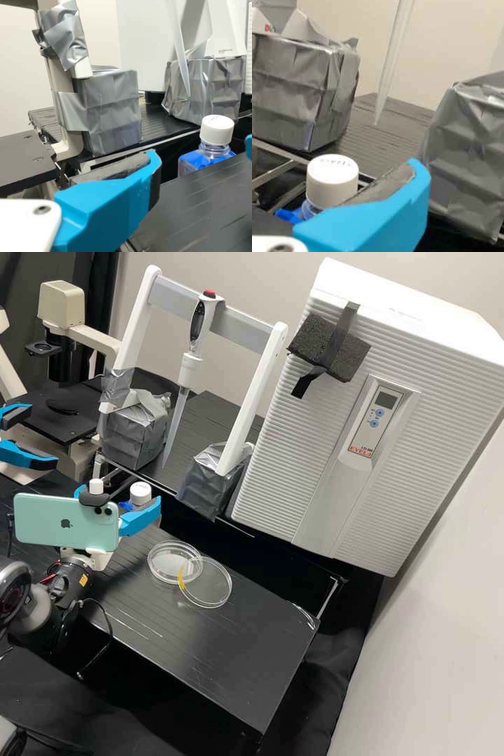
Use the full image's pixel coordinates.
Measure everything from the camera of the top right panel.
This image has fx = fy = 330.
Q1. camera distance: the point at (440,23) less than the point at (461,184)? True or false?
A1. False

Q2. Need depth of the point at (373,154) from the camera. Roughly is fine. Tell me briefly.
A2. 42 centimeters.

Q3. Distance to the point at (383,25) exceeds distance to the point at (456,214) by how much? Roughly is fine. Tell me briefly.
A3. Approximately 68 centimeters.

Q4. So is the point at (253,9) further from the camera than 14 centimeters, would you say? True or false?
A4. True

